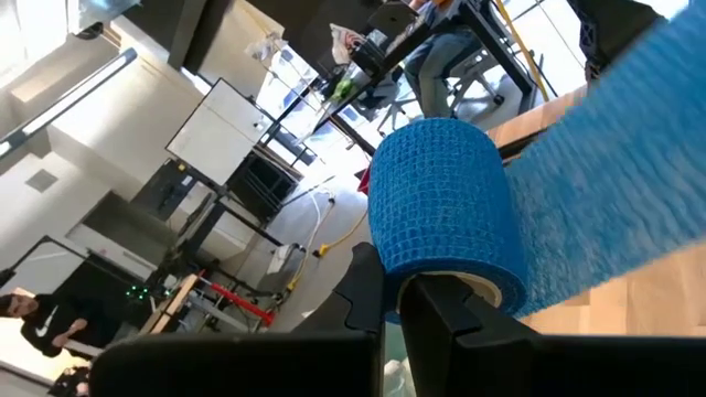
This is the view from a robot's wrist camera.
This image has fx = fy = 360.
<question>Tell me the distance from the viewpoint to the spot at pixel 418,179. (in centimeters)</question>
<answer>10.1 cm.</answer>
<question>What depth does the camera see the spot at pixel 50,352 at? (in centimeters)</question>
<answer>292.2 cm.</answer>
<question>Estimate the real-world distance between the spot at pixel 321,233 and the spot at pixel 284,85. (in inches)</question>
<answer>66.8 in.</answer>
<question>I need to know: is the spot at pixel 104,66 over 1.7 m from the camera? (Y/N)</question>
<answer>Y.</answer>
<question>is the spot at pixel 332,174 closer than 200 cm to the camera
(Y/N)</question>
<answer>N.</answer>
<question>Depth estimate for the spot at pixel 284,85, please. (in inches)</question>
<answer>153.1 in.</answer>
